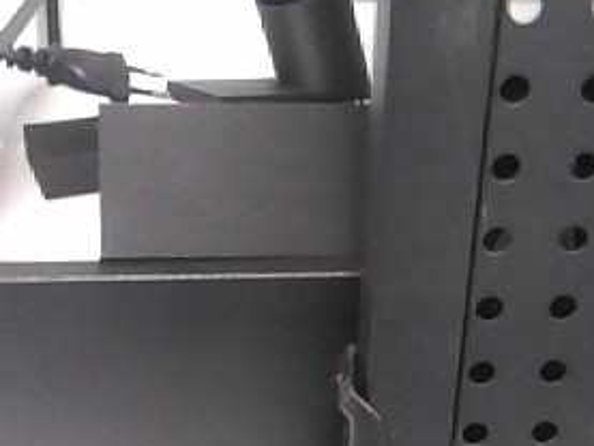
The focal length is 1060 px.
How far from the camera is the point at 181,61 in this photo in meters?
0.630

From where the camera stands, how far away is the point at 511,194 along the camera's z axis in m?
0.215

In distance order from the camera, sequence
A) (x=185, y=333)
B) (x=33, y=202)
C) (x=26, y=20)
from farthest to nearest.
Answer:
(x=26, y=20) > (x=33, y=202) > (x=185, y=333)

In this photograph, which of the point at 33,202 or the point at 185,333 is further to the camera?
the point at 33,202

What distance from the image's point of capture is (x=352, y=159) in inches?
10.70

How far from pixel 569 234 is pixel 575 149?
0.020m

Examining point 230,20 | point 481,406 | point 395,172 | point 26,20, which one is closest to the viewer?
point 395,172

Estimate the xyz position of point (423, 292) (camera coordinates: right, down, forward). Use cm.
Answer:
(2.7, 1.5, 22.2)

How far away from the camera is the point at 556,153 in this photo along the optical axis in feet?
0.696

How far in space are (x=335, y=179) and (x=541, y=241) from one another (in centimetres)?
6.6

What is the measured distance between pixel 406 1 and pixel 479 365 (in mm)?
83

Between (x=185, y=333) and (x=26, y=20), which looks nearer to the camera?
(x=185, y=333)

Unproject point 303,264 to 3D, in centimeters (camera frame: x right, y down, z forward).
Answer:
(0.2, 1.0, 25.9)

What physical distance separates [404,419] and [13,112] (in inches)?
12.38

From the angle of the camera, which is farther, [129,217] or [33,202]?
[33,202]

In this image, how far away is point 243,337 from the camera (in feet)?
0.854

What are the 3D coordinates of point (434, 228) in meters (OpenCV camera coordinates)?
(0.028, 0.001, 0.216)

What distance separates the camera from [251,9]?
63.0 cm

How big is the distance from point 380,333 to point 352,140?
0.066m

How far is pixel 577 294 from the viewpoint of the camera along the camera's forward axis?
225 millimetres

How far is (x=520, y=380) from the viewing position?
0.232m

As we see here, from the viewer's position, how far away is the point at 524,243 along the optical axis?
219 millimetres
